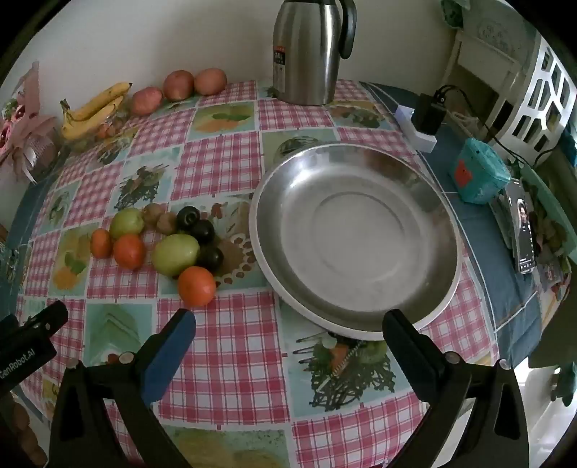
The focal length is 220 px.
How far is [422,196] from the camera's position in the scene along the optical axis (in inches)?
9.30

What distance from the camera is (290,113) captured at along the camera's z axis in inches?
13.09

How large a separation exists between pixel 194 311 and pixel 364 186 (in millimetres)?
241

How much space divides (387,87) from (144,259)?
0.653m

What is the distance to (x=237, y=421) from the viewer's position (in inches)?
5.51

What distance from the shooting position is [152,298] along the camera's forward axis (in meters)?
0.194

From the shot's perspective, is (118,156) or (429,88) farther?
(429,88)

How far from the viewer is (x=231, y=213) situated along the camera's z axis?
0.240 metres

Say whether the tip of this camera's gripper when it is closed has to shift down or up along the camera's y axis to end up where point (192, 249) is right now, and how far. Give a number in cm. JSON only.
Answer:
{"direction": "up", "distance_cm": 3.4}

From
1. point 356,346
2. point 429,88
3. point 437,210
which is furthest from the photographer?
point 429,88

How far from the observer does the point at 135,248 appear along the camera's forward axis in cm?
19.1

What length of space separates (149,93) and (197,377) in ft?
1.731

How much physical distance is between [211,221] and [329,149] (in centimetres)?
16.6

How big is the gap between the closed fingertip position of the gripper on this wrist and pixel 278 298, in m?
0.072

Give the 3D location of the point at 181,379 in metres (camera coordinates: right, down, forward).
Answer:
(-0.096, 0.120, 0.158)

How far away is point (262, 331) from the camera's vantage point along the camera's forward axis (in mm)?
184

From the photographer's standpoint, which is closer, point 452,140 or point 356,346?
point 356,346

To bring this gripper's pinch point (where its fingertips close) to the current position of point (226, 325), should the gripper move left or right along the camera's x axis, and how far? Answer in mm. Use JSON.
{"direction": "left", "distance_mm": 56}

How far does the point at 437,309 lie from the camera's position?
0.161 m

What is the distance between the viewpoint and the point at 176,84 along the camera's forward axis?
338 mm

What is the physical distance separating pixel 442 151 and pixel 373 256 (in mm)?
296

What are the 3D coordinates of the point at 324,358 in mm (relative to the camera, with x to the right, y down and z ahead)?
(32, 96, 173)

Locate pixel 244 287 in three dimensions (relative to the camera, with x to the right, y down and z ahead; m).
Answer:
(-0.040, 0.038, 0.204)

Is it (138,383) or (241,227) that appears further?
(241,227)

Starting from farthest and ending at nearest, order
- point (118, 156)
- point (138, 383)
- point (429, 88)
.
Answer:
point (429, 88), point (118, 156), point (138, 383)

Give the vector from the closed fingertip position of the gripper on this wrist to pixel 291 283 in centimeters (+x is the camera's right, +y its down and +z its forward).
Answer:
(0.2, -0.5, 6.5)

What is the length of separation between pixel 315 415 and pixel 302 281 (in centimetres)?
12.4
